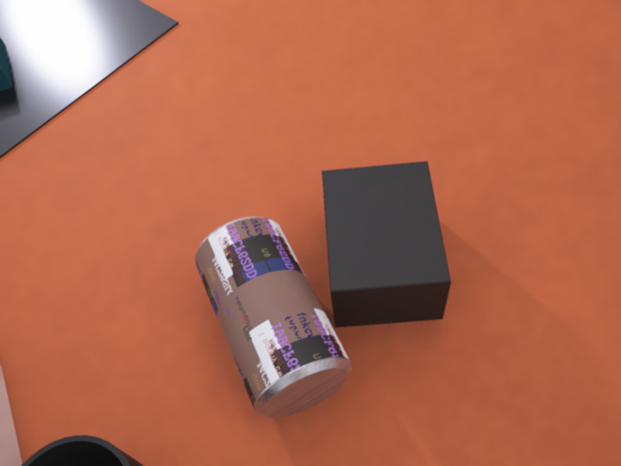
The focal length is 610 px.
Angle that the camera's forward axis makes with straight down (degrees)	33°
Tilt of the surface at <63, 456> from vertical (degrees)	0°
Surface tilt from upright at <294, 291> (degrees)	55°
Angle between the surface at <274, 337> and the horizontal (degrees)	8°
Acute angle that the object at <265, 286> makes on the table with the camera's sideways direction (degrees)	66°
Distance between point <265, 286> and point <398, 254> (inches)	3.5 in
